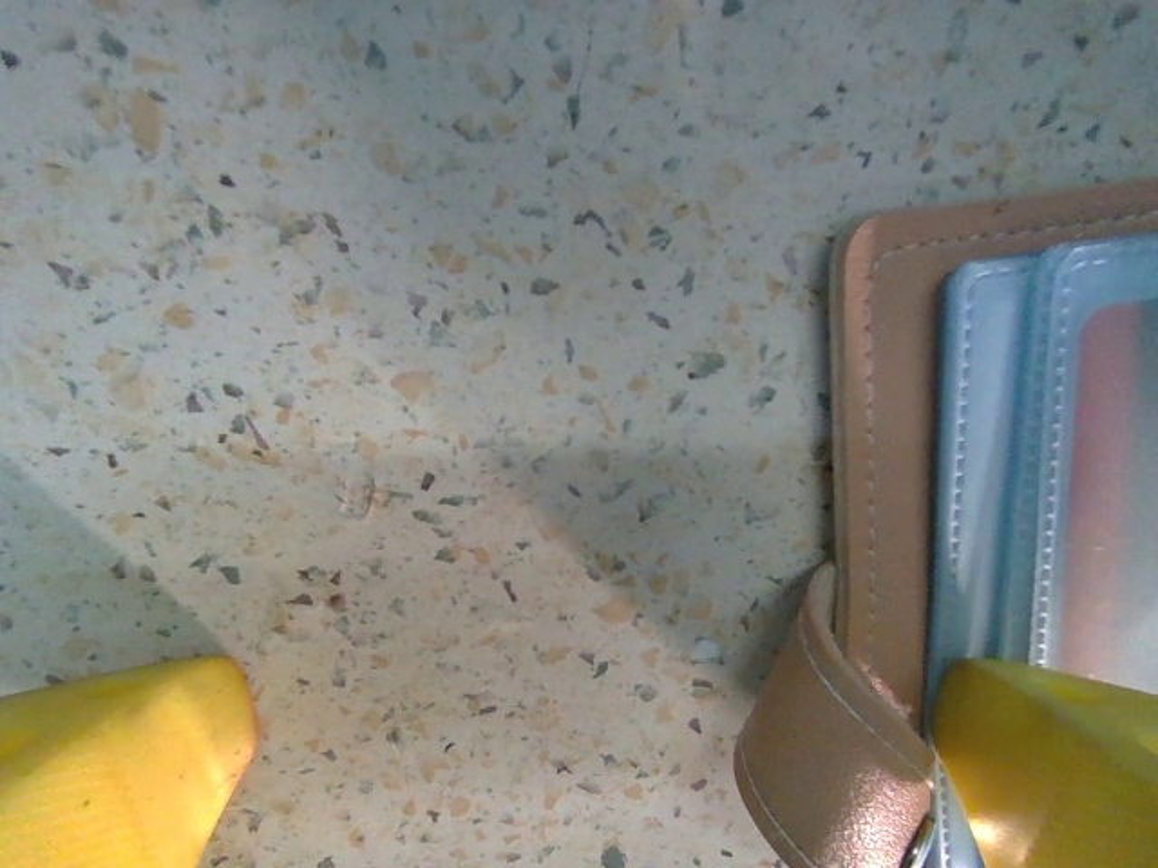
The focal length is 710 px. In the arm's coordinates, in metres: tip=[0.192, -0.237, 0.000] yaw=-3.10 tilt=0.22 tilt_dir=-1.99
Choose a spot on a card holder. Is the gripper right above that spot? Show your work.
Card holder: at (887, 452)
Spot straight below the gripper: (588, 689)
Offset right in the image ≈ 0.035 m
Offset up in the image ≈ 0.033 m
Image right, in the arm's axes = (cos(yaw), sin(yaw)) = (cos(-3.10), sin(-3.10)) = (-0.999, -0.042)
Image up, in the arm's axes = (-sin(yaw), cos(yaw)) = (0.042, -0.999)
Move = offset right × image right + offset up × image up = 0.035 × (-0.999, -0.042) + 0.033 × (0.042, -0.999) = (-0.034, -0.034) m
Target = tip + move = (0.192, -0.237) + (-0.034, -0.034) = (0.158, -0.271) m
Length of the move = √((-0.034)² + (-0.034)²) = 0.048 m
Lined up (within 0.02 m)? 0.048 ≥ 0.02, so no
